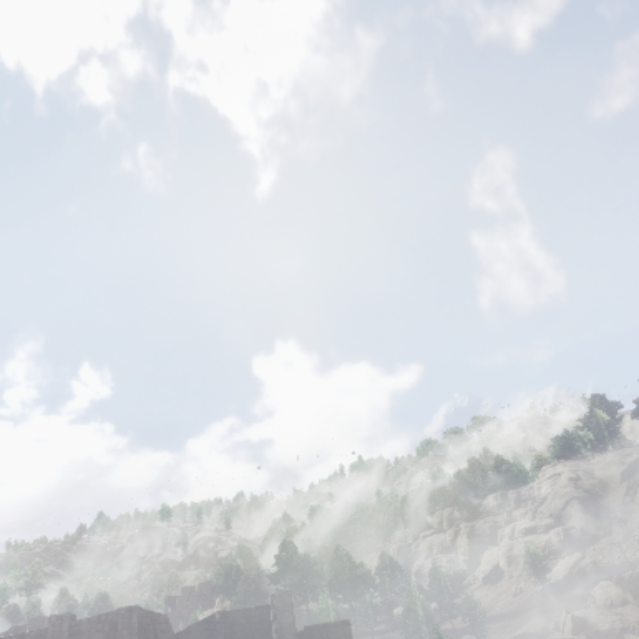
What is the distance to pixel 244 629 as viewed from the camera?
42.4m

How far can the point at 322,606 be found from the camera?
238ft

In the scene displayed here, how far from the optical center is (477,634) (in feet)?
256

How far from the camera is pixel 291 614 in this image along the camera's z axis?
3881 centimetres

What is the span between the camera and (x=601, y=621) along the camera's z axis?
230 feet

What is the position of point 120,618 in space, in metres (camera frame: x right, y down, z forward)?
(-12.86, 18.95, 33.72)

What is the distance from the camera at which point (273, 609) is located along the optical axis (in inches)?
1543

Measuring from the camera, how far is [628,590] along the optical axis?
70.0 m

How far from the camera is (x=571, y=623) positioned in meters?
70.6

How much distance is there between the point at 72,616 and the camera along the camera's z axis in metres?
34.0
